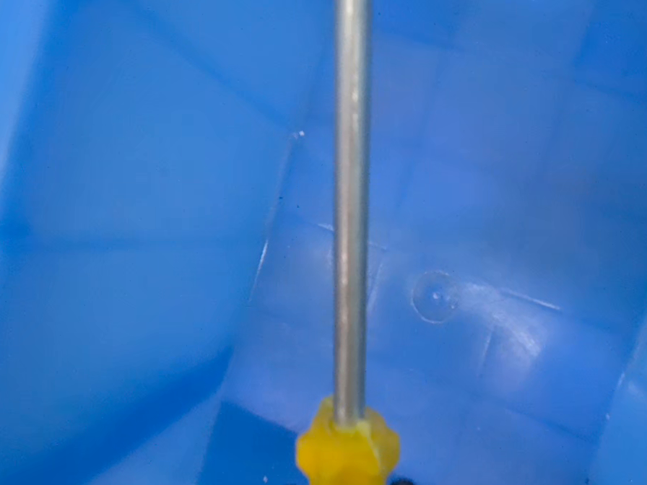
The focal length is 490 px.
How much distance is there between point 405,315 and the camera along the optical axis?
0.554 ft

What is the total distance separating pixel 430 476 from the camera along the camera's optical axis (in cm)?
16.9

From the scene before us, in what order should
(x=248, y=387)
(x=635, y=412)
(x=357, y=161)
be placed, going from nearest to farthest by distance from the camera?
(x=357, y=161), (x=635, y=412), (x=248, y=387)

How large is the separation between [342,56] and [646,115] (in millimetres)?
133

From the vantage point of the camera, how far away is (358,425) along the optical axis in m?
0.082

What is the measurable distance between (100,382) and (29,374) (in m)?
0.024

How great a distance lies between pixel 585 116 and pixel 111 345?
15.3 centimetres

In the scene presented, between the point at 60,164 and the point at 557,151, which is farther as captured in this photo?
the point at 557,151

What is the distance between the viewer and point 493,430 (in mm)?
165

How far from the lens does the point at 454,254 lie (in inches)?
6.55

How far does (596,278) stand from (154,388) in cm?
14.0

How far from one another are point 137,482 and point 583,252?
0.501ft

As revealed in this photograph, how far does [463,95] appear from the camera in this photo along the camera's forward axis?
16.5cm

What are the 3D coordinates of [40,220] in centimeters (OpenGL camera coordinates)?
(-4.6, 0.3, -7.7)

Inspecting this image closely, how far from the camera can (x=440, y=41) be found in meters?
0.165

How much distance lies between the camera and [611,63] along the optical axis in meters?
0.158

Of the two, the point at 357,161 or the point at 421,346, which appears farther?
the point at 421,346

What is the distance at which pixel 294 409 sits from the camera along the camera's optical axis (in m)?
0.175

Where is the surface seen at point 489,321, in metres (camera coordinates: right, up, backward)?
(0.055, -0.025, -0.165)

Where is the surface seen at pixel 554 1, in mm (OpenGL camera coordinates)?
(74, 73, -160)

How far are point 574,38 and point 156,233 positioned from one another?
0.142 metres

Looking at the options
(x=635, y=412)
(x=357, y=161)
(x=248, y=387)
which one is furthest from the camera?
(x=248, y=387)
